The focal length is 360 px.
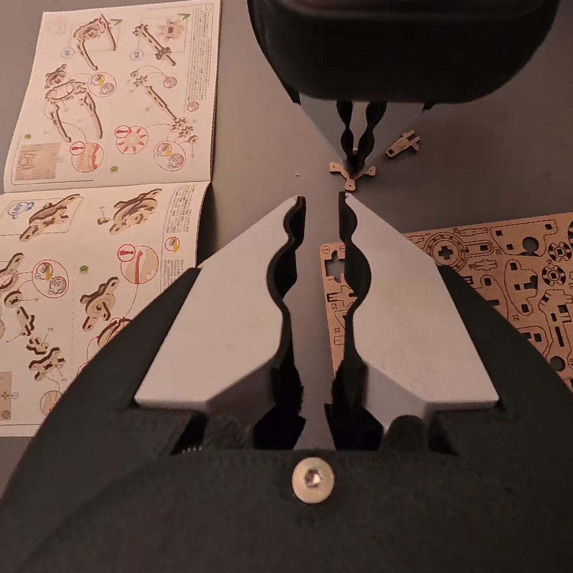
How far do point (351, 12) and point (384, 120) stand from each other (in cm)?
13.3

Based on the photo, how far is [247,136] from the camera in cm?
23.4

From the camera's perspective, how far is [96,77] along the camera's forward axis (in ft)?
0.85

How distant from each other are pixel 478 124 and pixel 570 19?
0.11m

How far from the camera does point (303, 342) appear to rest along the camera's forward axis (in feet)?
0.69

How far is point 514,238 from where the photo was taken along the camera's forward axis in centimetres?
19.5

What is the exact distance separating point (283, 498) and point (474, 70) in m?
0.07

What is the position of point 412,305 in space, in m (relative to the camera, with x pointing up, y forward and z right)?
(-0.004, 0.082, 0.030)

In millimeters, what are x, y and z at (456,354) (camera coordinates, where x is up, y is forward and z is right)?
(-13, 71, 35)

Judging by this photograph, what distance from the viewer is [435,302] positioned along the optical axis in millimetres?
82

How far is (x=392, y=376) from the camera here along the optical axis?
0.07 metres

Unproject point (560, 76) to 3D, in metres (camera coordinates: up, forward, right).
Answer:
(0.140, 0.202, 0.184)

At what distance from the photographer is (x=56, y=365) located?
225mm

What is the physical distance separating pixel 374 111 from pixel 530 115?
4.87 inches

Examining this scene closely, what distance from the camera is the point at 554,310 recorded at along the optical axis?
188mm

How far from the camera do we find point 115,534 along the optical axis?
0.175 feet

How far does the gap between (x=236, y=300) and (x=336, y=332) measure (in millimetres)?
128
